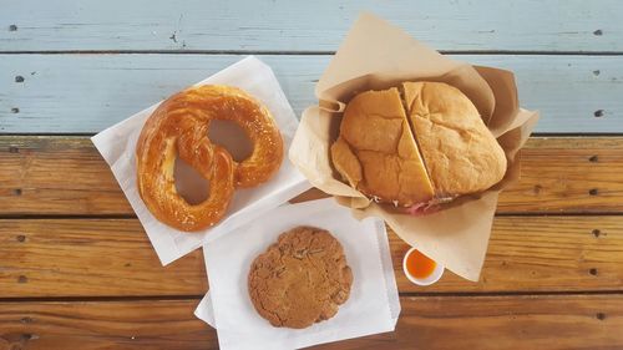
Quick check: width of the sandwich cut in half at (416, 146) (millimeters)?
165mm
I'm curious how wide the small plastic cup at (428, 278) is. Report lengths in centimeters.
4.3cm
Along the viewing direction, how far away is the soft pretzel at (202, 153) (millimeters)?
949mm
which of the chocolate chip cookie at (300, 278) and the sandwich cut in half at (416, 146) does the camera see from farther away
The chocolate chip cookie
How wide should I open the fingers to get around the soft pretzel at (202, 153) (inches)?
6.5in
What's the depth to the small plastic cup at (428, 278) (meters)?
0.983m
